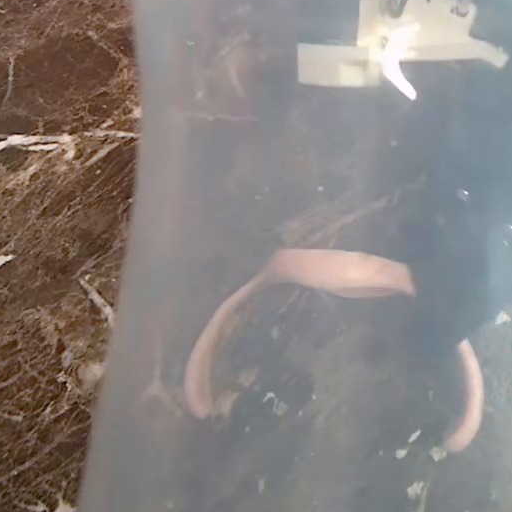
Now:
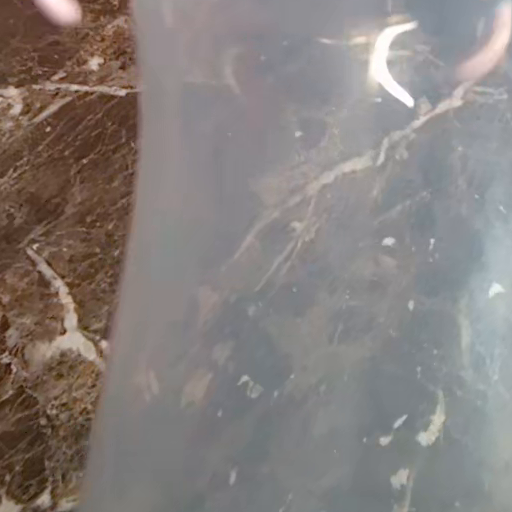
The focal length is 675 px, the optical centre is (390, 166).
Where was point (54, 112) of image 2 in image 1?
[103, 156]
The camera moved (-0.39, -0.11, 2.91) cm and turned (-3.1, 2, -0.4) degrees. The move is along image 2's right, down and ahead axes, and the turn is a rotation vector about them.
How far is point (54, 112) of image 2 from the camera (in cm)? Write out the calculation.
Same point in image 1: (103, 156)
Lens distortion: small
With the camera's turn undone = (103, 156) rotated by (3.1, -2, 0.4) degrees = (74, 117)
Shift in x = 74 - 54 = 20 px
Pixels from centre = 74 - 390 = -316 px
Depth = (focal length · move right - pixels from centre · move ahead) / shift = (675 · (-0.39) - (-316) · 2.91) / 20 = (-263.25 - (-919.56)) / 20 = 656.31 / 20 = 32.8 cm
